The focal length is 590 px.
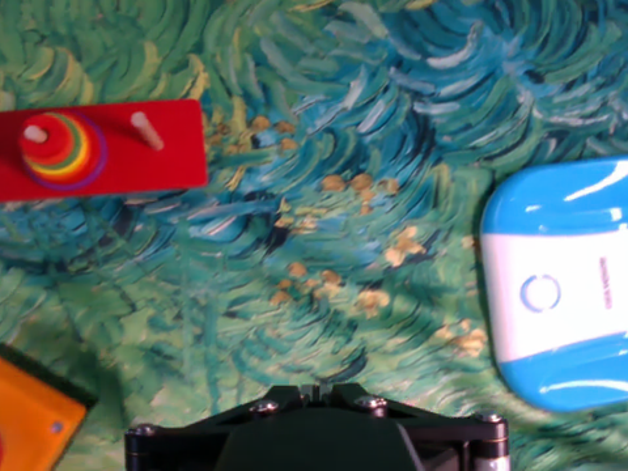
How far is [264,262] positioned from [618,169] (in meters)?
0.26

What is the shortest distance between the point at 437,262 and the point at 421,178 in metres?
0.06

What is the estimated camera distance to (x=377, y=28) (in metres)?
0.44

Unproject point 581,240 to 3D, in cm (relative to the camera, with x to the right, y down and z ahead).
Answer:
(18.7, 0.3, 41.3)

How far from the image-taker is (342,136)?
430 mm

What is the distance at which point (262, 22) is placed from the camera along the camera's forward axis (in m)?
0.43

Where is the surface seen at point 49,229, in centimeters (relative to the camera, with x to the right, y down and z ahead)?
(-18.2, -0.4, 40.9)

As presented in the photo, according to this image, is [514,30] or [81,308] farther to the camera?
[514,30]

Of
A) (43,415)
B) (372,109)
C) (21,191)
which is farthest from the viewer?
(372,109)

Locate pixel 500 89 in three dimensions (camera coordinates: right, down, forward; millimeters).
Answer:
(139, -109, 443)

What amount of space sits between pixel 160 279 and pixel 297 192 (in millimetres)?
114

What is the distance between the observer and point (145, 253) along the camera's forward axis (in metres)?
0.41

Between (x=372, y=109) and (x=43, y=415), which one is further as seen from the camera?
(x=372, y=109)

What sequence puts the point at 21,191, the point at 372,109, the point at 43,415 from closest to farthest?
the point at 43,415 → the point at 21,191 → the point at 372,109

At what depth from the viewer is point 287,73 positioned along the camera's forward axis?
1.406 ft

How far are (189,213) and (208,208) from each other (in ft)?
0.05

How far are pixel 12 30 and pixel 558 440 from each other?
0.48 metres

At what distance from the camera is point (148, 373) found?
1.337 ft

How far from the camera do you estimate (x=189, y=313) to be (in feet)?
1.36

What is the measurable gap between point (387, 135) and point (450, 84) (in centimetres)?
6.1

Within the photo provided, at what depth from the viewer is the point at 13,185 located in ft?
1.30

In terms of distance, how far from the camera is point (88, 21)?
41.6 cm

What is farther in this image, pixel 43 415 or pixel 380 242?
pixel 380 242
